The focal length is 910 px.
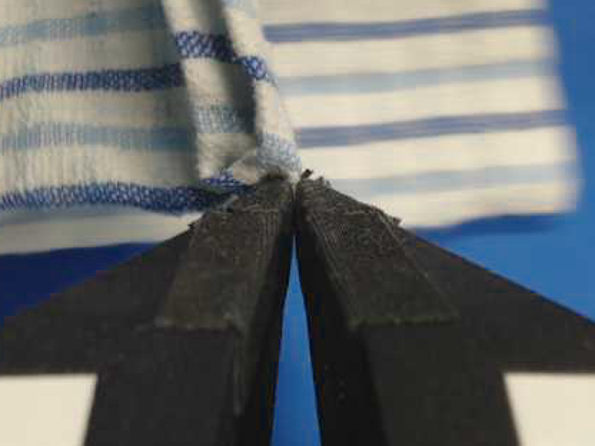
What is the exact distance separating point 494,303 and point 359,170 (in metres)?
0.126

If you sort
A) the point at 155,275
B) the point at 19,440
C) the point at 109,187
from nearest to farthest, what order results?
the point at 19,440 → the point at 155,275 → the point at 109,187

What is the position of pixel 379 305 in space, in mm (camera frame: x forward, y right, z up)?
(91, 8, -8)

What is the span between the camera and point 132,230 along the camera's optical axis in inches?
8.10

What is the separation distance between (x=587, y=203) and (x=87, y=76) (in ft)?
0.398

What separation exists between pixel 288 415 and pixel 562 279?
7.2cm

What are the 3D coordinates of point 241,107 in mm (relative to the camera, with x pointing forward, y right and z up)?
(179, -11, 23)

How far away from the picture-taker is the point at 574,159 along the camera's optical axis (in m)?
0.222

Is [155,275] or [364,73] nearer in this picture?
[155,275]

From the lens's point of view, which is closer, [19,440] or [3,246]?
[19,440]

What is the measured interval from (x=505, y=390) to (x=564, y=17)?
0.175 meters

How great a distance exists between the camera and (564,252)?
0.219 m

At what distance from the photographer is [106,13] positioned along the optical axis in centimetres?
19.9

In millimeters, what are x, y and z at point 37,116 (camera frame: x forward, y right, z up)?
(195, -56, 23)

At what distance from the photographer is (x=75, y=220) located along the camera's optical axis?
0.205 m

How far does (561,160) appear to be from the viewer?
220mm

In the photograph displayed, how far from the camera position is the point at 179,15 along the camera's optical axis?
0.597 feet

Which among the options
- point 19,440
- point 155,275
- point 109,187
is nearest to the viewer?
point 19,440

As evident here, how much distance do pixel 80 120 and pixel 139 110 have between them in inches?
0.51

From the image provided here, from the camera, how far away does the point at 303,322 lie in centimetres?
20.8

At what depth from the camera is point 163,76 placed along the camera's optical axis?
0.639 ft

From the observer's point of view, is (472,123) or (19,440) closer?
(19,440)

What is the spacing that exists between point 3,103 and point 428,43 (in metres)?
0.101
